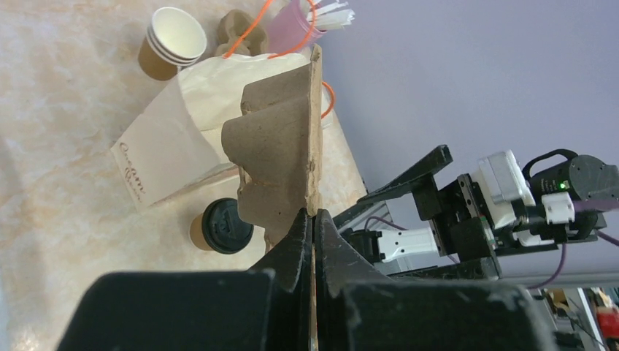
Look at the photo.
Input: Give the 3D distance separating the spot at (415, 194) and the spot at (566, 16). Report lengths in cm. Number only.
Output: 59
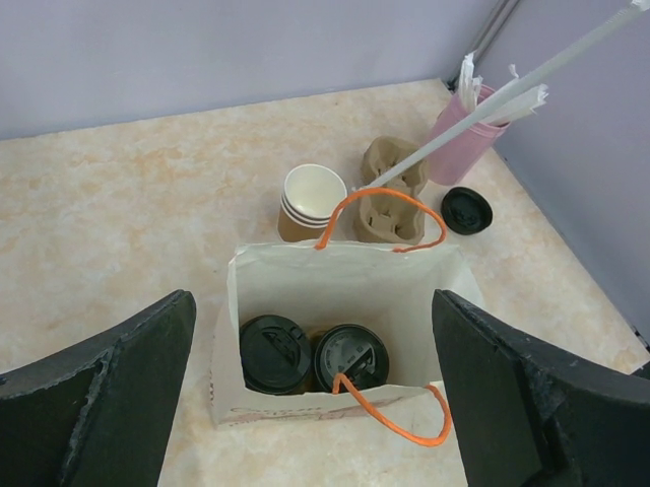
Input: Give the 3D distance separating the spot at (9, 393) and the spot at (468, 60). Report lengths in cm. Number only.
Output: 77
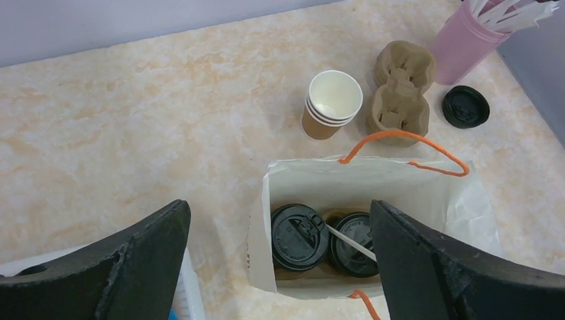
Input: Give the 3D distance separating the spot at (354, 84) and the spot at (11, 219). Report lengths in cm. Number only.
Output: 57
